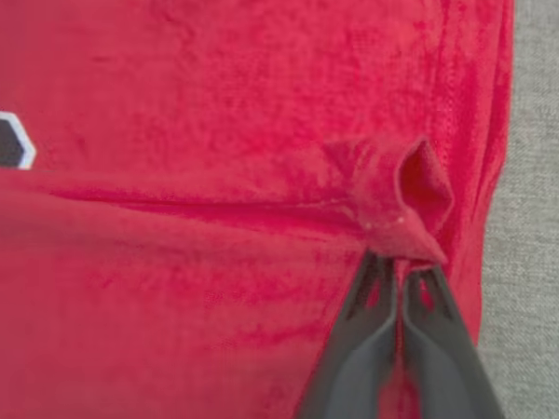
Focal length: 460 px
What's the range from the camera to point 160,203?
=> 14.5 cm.
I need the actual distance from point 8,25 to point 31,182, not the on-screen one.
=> 6.7 cm.
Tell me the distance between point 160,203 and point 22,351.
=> 5.7 cm.
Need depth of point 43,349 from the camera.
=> 14.5 cm.
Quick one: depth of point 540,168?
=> 11.7 cm.
